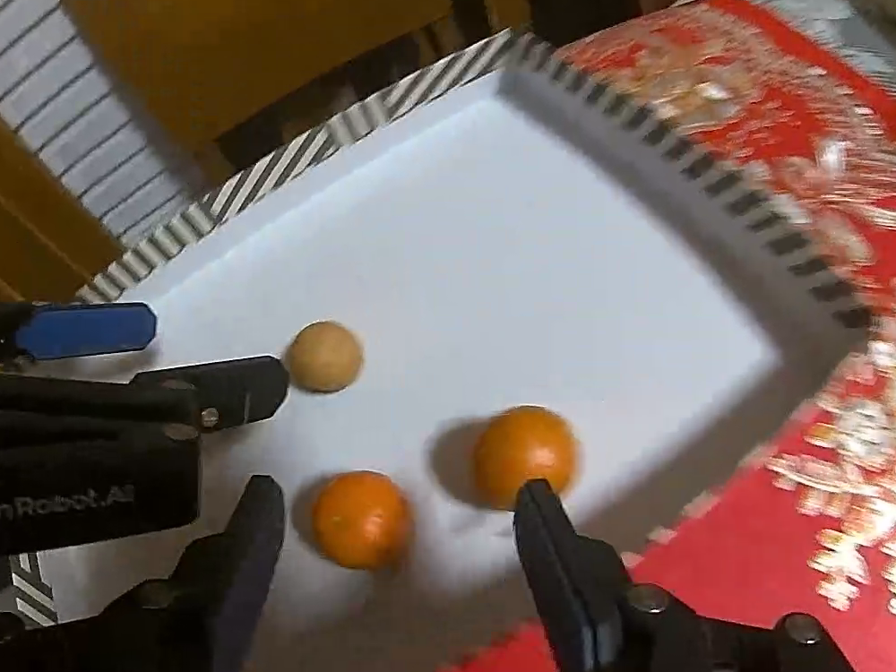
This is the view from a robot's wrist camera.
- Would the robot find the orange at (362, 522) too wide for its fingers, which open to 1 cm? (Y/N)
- Y
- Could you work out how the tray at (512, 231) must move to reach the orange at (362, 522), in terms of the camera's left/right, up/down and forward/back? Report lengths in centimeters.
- 6 cm left, then 10 cm down, then 7 cm back
